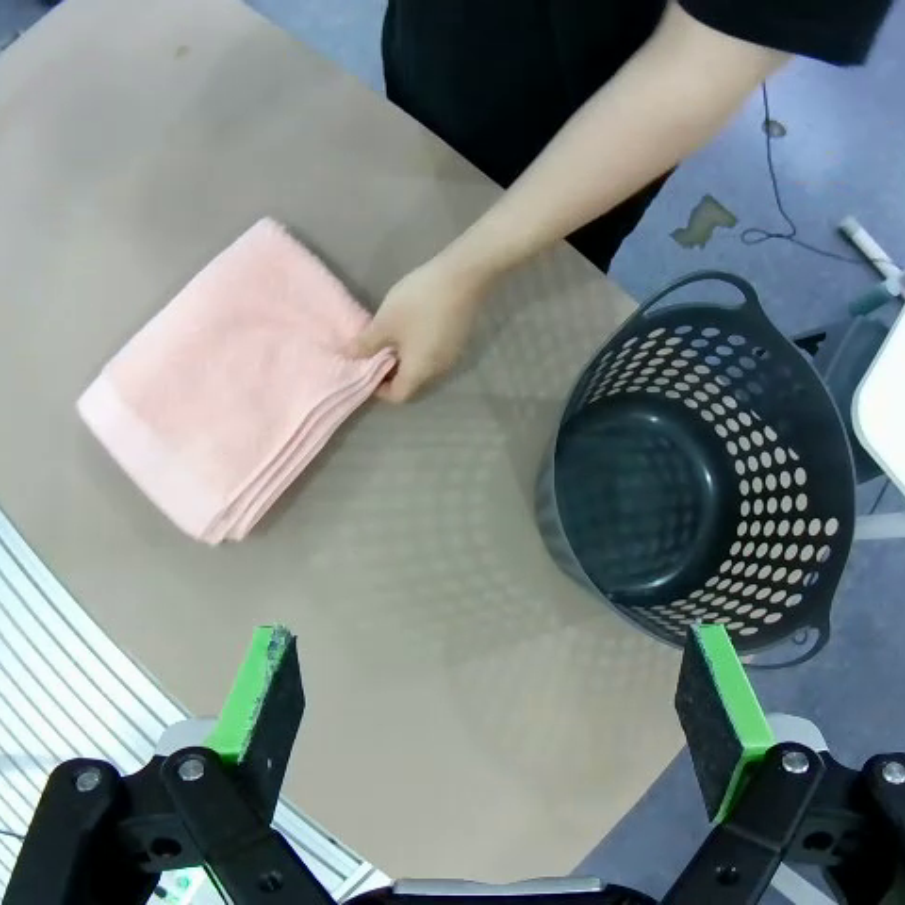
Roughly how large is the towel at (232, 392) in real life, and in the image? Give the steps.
Actual span ~ 25.9 cm
Edge pixels: (139, 486), (341, 284)
Apparent span = sqrt((341 - 139)**2 + (486 - 284)**2) = 286 px
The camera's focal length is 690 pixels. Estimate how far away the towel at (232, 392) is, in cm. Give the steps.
Distance from the camera = focal length * actual span / apparent span = 690 * 25.9 / 286 = 62.5 cm
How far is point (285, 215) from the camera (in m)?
0.662
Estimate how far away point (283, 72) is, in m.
0.687
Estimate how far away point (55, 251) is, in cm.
63.4
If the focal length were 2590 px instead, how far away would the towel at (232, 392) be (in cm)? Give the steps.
Distance from the camera = focal length * actual span / apparent span = 2590 * 25.9 / 286 = 234.5 cm
